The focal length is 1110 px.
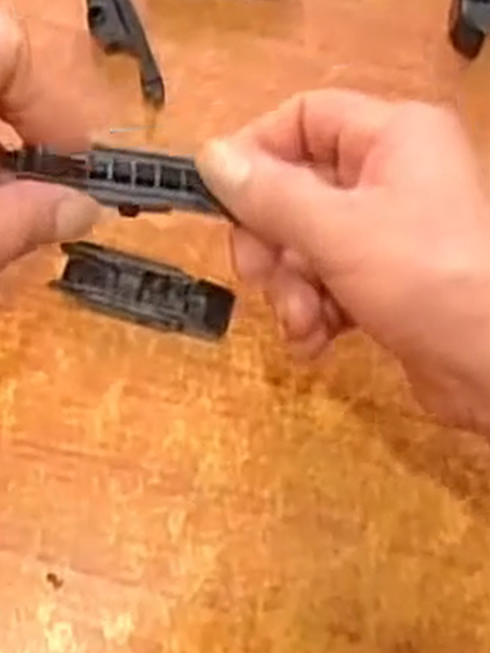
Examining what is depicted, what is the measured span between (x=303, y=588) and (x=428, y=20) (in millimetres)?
245

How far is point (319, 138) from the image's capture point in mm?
364

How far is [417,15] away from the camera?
48.0 cm

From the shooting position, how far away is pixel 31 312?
413 mm

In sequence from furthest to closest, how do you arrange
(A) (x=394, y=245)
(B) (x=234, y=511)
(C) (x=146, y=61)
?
(C) (x=146, y=61) > (B) (x=234, y=511) > (A) (x=394, y=245)

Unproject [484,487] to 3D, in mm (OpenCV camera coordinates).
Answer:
(86, 58, 413)

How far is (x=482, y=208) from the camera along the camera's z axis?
1.052 ft

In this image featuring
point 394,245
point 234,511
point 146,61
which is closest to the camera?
point 394,245

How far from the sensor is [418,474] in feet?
1.35

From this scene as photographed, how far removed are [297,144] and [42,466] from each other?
145 mm

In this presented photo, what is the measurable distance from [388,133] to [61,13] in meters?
0.18

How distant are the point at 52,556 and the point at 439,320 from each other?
0.533 ft

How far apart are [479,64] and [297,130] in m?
0.14

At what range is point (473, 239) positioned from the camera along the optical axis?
31.6 centimetres

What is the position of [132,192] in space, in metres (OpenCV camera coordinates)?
(-0.037, -0.044, 0.360)

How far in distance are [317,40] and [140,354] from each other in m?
0.16

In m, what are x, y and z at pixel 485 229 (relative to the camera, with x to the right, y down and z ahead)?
(0.066, -0.027, 0.316)

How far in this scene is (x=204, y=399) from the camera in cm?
41.2

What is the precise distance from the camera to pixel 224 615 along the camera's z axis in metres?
0.39

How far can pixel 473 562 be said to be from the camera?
403mm

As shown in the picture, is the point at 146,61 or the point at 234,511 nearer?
the point at 234,511

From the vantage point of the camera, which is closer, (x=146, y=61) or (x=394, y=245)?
(x=394, y=245)

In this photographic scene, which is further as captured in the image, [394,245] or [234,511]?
[234,511]
